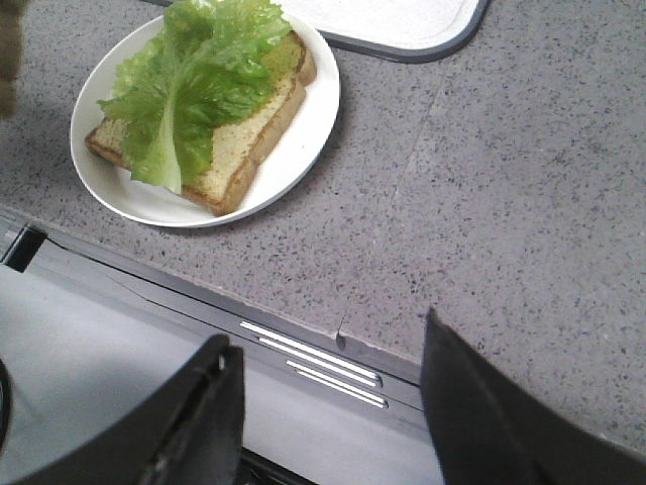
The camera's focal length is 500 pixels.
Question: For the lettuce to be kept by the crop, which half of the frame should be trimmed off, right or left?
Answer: Right.

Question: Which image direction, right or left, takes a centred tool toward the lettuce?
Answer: Left.

